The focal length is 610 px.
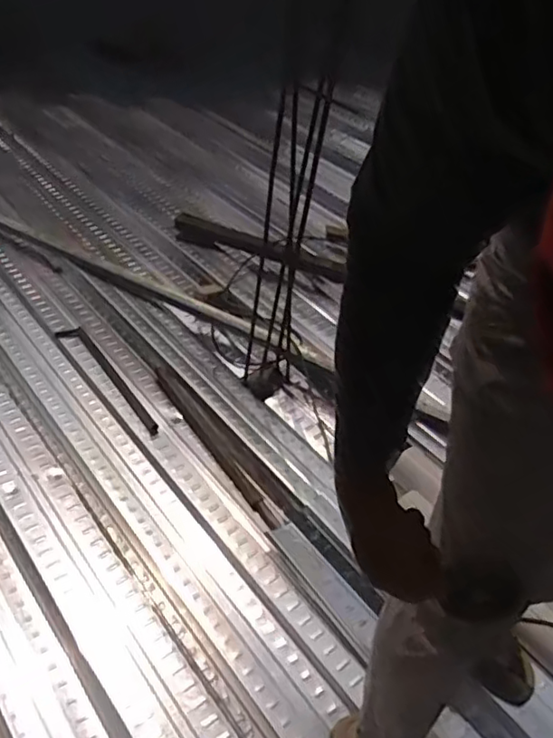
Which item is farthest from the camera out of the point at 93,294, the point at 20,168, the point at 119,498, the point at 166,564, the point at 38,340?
the point at 20,168

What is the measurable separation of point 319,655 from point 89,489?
58.9 centimetres

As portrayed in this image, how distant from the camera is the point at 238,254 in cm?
198.5

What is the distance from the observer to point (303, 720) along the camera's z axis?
981mm

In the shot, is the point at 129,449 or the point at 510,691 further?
the point at 129,449

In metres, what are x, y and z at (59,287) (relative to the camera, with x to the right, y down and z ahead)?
(-0.649, -0.244, 1.806)

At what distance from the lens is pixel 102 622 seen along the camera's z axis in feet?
3.52

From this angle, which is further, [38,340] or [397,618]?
[38,340]

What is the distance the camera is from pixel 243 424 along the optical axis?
1.47 m

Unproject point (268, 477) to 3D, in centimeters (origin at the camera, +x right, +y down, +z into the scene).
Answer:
(-1.8, 24.5, 136.9)

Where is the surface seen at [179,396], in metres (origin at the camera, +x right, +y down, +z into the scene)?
(-0.245, 0.069, 1.532)

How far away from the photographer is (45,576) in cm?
112.7

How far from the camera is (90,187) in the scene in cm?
223.5

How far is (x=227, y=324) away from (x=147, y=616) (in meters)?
0.89

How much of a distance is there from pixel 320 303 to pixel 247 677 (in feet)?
3.92

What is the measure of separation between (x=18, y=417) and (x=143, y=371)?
1.055 ft

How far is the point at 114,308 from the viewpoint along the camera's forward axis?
1.77 metres

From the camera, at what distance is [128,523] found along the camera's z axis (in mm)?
1253

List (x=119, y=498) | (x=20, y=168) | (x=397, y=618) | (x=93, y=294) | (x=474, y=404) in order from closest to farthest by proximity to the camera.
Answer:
(x=474, y=404) → (x=397, y=618) → (x=119, y=498) → (x=93, y=294) → (x=20, y=168)

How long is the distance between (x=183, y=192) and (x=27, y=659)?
5.736ft

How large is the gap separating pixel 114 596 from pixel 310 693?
39.0 cm

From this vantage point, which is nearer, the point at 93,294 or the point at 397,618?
the point at 397,618

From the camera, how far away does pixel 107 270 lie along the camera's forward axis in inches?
74.76
